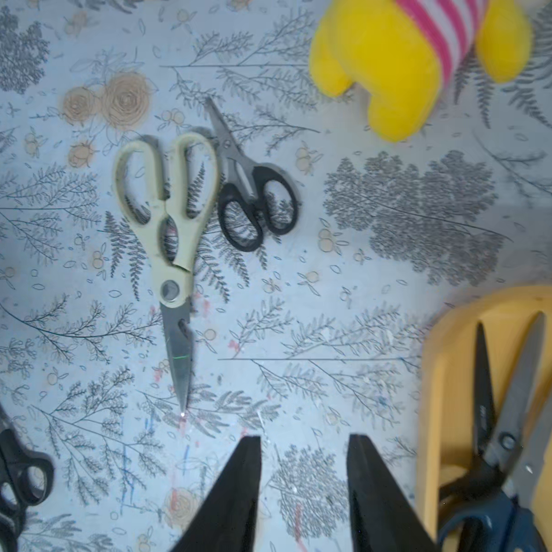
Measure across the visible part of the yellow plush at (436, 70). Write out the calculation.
Real size ≈ 12.8 cm
Edge pixels: (309, 70), (520, 70)
Size in pixels = 520 − 309 = 211 px
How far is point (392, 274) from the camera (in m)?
0.222
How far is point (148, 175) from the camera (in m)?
0.234
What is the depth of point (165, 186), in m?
0.243
